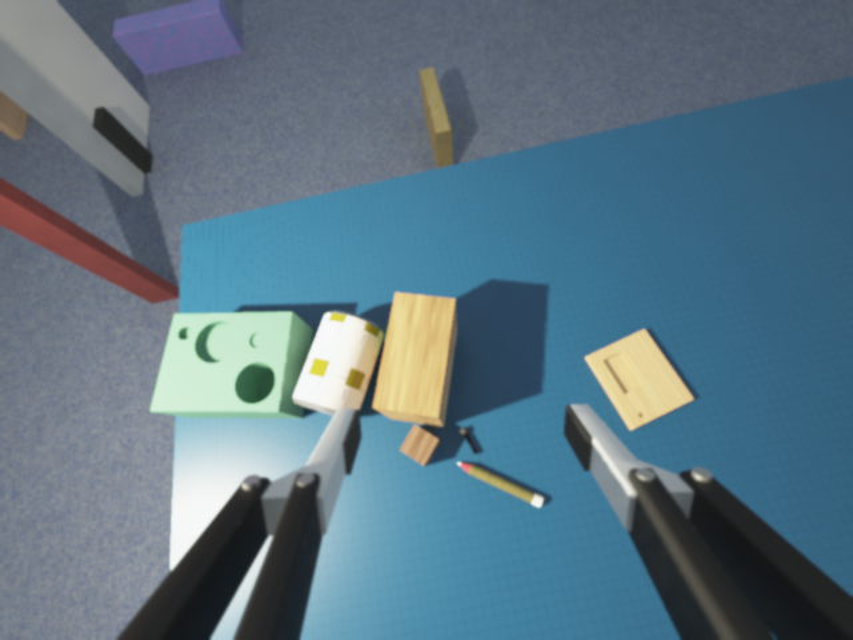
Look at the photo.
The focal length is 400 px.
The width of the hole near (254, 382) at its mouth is 46 millimetres.
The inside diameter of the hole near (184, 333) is 17 millimetres.
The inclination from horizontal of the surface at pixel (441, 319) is 0°.
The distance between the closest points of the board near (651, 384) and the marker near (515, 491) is 124 millimetres.
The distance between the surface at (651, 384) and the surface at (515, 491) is 196 millimetres.
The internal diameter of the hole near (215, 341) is 51 millimetres.
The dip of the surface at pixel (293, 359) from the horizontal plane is 90°.
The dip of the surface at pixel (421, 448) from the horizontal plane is 1°.
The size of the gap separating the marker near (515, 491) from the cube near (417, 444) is 28 millimetres.
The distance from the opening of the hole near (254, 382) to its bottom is 51 millimetres.
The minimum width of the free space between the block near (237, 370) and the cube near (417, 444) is 130 millimetres.
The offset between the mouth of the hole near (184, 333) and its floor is 8 millimetres.
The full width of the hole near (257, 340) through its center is 19 millimetres.
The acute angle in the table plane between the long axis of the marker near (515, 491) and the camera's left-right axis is 24°.
